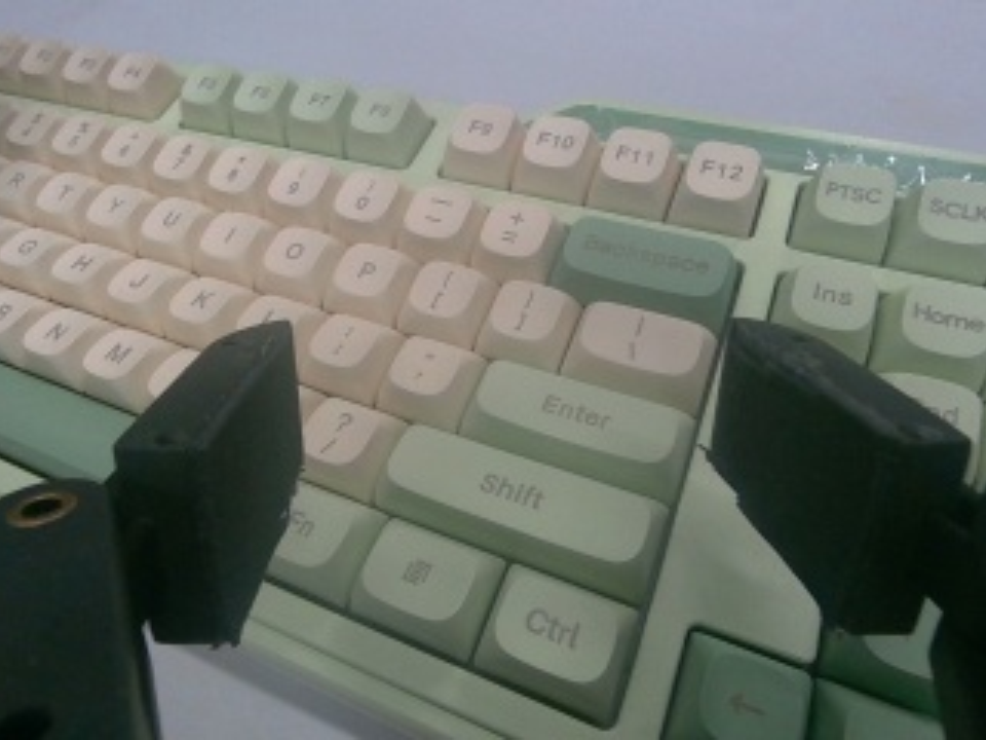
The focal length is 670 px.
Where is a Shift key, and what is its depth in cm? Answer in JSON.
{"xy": [531, 513], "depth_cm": 11.4}
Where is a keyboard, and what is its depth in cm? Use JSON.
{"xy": [528, 587], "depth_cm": 10.8}
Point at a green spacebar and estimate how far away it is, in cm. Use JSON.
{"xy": [50, 430], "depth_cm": 13.8}
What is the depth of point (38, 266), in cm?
16.5
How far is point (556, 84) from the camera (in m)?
0.24
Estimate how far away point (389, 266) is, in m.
0.15
